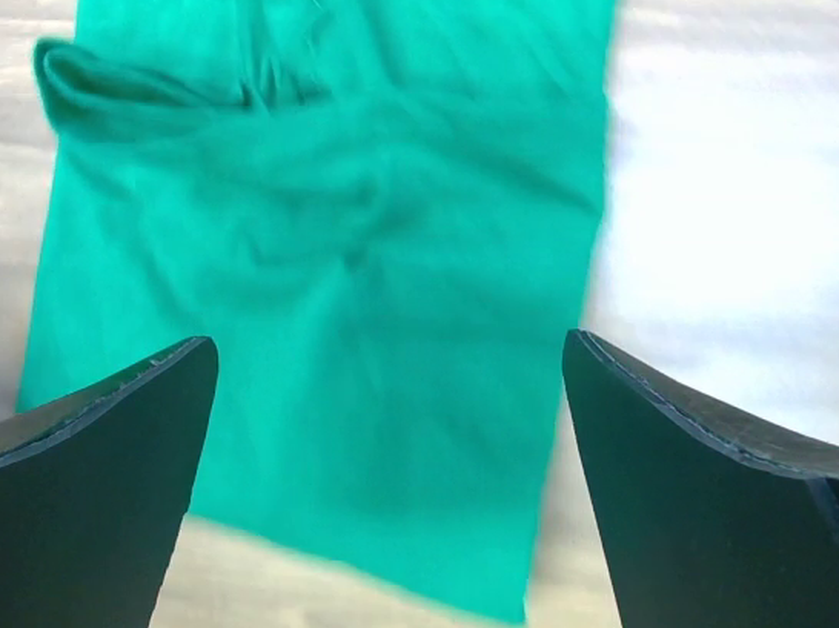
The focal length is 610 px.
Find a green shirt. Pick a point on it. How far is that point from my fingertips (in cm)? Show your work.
Where the fingertips would meet: pixel (387, 348), depth ~ 14.9 cm
Green shirt: pixel (360, 204), depth ~ 24.0 cm
Ahead = object depth - fingertip depth = 24.0 - 14.9 = 9.1 cm
Right of the fingertips ~ -1.4 cm
Down from the fingertips ~ -4.5 cm
Total distance = sqrt(ahead**2 + right**2 + down**2) = sqrt(9.1**2 + (-1.4)**2 + (-4.5)**2) = 10.2 cm
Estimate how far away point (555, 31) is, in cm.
22.6
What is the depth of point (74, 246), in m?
0.270
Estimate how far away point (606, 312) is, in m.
0.232
